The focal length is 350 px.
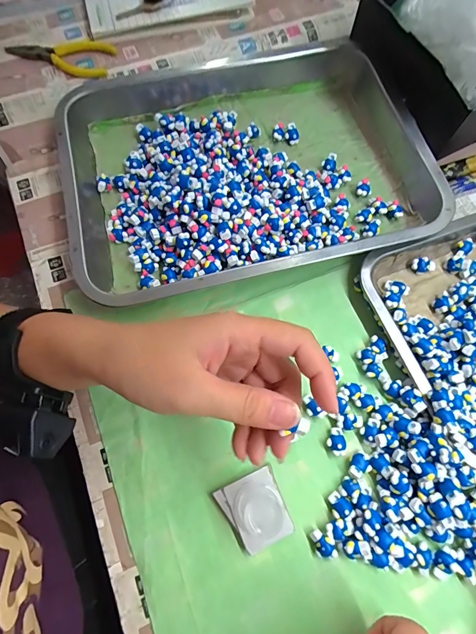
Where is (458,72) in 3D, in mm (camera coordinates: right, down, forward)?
(204, -226, 322)

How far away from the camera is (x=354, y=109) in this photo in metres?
0.402

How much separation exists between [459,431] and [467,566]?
9.6 cm

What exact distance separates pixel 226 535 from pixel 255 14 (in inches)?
21.87

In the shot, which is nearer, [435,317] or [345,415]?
[345,415]

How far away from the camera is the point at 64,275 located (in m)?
0.345

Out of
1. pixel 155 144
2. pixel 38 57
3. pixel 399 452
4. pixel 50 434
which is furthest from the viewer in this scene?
pixel 38 57

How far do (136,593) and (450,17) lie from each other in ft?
1.714

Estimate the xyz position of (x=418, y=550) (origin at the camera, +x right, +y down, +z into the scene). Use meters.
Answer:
(0.135, 0.175, 0.260)

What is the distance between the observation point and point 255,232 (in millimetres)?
325

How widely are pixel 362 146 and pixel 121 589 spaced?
1.549 feet

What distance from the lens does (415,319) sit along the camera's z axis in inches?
12.56

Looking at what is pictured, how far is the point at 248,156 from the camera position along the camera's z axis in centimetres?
37.9

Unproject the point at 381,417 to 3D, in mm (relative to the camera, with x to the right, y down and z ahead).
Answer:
(118, 83, 288)

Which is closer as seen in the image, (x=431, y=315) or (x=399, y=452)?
(x=399, y=452)

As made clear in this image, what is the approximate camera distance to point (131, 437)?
289mm

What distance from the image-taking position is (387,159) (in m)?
0.381

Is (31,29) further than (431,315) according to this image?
Yes

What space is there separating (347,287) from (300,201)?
0.098 m

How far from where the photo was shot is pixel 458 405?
0.278 metres

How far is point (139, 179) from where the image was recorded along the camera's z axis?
359mm

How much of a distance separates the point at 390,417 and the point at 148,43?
19.79 inches

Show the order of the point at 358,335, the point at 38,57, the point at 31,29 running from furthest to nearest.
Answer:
the point at 31,29, the point at 38,57, the point at 358,335
